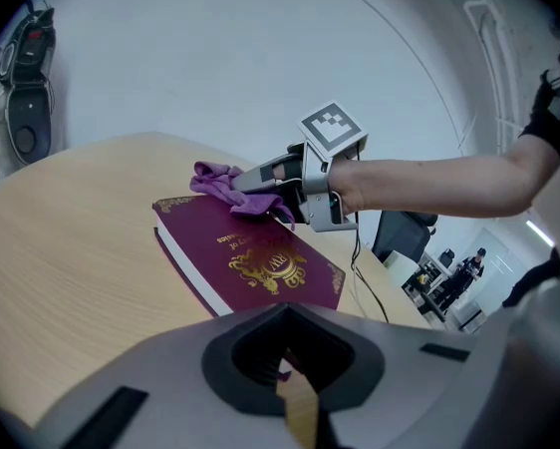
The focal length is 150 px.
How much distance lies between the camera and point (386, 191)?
16.1 cm

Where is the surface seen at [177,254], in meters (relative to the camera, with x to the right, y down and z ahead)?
(-0.107, 0.032, 0.139)

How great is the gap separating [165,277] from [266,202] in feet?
0.475

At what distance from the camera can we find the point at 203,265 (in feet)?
0.389

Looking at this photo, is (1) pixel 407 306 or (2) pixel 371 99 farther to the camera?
(2) pixel 371 99

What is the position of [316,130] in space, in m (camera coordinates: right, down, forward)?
(0.041, -0.109, 0.155)

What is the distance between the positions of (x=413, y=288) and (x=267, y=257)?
240.8 centimetres

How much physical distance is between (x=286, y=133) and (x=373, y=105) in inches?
24.67

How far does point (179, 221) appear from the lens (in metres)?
0.146

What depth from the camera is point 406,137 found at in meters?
0.884

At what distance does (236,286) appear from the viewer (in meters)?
0.118

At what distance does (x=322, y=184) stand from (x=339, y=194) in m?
0.036

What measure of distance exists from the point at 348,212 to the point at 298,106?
2.709ft

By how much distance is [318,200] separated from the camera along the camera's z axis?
17.8 cm

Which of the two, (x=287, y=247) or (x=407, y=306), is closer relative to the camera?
(x=287, y=247)

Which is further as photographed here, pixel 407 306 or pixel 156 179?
pixel 407 306

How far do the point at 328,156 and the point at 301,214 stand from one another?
0.096m

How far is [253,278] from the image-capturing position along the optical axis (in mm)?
132

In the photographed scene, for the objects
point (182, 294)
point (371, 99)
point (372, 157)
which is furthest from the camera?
point (372, 157)

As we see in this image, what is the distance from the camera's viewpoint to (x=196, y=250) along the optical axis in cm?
12.7

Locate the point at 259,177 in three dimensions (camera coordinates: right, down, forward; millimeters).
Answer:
(-26, -61, 189)

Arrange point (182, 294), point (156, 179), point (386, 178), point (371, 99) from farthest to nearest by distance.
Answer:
1. point (371, 99)
2. point (156, 179)
3. point (386, 178)
4. point (182, 294)

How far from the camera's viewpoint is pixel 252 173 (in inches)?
7.57
